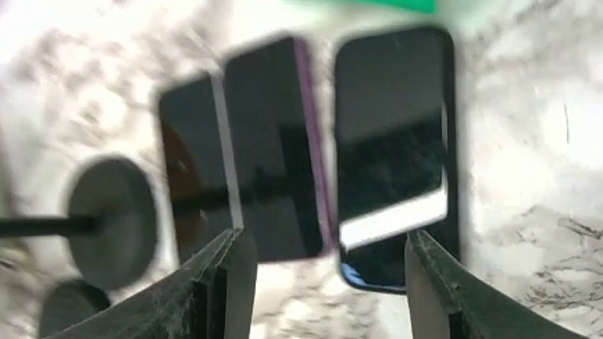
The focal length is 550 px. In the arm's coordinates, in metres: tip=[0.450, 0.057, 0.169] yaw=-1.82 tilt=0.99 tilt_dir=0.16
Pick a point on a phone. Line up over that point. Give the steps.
Phone: at (395, 78)
Going straight down, the gripper lands at: (502, 210)
Error right in the picture: about -0.056 m
Error up in the picture: about 0.074 m
Picture right, in the arm's axes = (cos(yaw), sin(yaw)) = (cos(-1.82), sin(-1.82)) = (-0.247, -0.969)
Picture up, in the arm's axes = (-sin(yaw), cos(yaw)) = (0.969, -0.247)
Move = error right * picture right + error up * picture up = -0.056 * (-0.247, -0.969) + 0.074 * (0.969, -0.247) = (0.086, 0.036) m
Target = tip + move = (0.450, 0.057) + (0.086, 0.036) = (0.536, 0.093) m
Length of the move = sqrt(0.086^2 + 0.036^2) = 0.093 m
Already lined up (within 0.02 m)? 0.093 >= 0.02, so no
